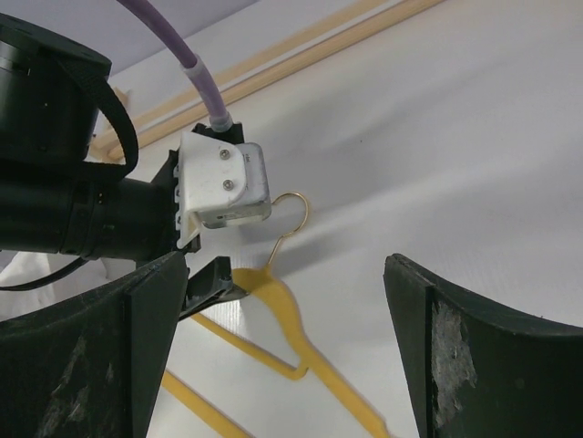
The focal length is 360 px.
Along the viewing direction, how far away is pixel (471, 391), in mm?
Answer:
75
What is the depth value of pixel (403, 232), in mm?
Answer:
301
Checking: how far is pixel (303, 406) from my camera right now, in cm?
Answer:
28
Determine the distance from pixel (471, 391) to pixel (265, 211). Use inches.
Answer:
6
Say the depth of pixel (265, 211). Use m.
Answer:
0.21
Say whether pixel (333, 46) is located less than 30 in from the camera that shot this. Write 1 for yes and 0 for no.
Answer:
1
